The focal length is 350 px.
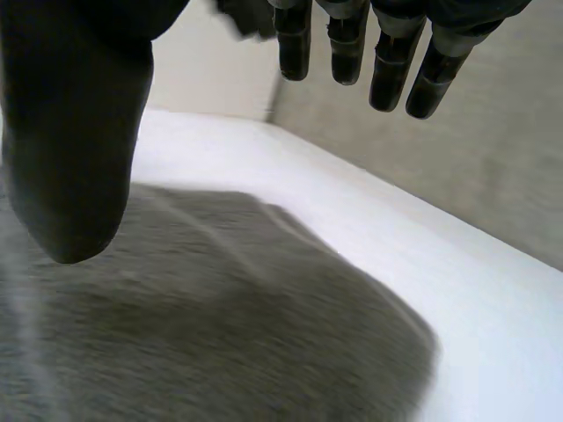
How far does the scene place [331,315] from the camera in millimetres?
274

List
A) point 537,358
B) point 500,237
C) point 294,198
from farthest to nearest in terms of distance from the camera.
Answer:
point 500,237
point 294,198
point 537,358

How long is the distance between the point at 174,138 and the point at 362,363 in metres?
0.49

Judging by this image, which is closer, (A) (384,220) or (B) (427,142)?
(A) (384,220)

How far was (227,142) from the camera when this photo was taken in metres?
0.66

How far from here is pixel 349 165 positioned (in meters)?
0.80

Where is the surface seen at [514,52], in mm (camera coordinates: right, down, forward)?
(398, -263, 579)

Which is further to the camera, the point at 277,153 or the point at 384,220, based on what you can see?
the point at 277,153

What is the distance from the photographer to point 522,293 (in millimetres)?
430

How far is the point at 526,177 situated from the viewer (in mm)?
580

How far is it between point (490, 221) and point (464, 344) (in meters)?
0.41

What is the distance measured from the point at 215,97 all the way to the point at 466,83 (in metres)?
0.55

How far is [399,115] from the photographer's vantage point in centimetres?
73.3

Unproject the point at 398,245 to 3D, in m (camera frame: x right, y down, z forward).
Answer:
(0.155, 0.049, 0.449)

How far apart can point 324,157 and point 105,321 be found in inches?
25.27

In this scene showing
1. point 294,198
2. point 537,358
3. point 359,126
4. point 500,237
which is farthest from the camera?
point 359,126

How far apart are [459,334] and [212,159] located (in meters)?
0.41

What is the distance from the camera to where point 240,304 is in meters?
0.26

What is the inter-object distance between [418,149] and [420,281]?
1.359 ft

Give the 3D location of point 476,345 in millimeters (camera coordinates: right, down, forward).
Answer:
(172, 119, 299)

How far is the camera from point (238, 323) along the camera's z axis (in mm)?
240

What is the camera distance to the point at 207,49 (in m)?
0.78
